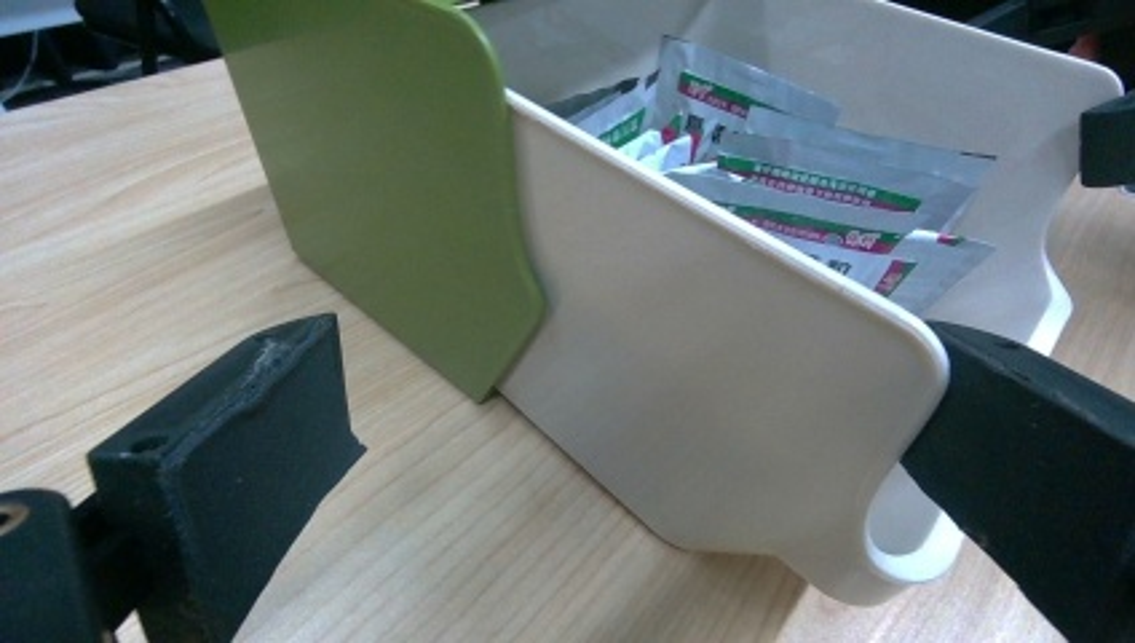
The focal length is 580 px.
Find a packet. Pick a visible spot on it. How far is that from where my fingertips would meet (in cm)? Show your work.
Where the fingertips would meet: pixel (617, 360), depth ≈ 11.4 cm
Packet: pixel (833, 175), depth ≈ 17.2 cm
Ahead = object depth − fingertip depth = 17.2 − 11.4 = 5.8 cm
Right of the fingertips ≈ 7.0 cm
Down from the fingertips ≈ -5.1 cm
Straight-line distance = √(ahead² + right² + down²) = √(5.8² + 7.0² + (-5.1)²) = 10.4 cm
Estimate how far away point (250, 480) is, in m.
0.07
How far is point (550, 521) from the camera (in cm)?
17.6
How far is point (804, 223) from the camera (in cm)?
17.5
